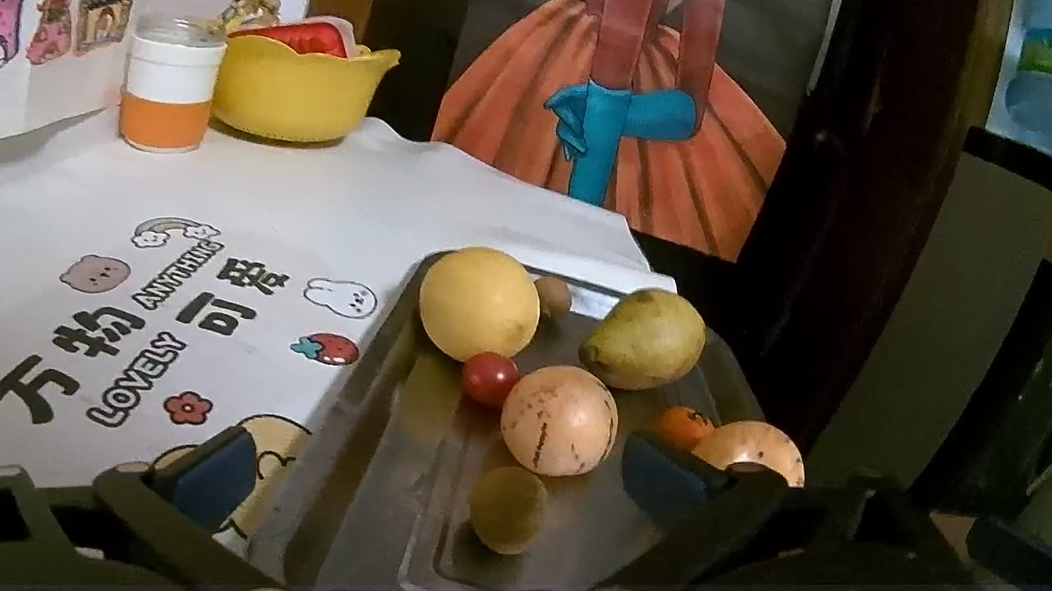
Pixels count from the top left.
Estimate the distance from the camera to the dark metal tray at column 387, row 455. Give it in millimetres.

215 mm

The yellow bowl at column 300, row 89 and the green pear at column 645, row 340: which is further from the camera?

The yellow bowl

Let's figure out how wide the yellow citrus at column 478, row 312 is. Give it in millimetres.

58 mm

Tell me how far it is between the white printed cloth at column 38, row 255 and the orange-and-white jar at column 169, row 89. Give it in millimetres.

213 mm

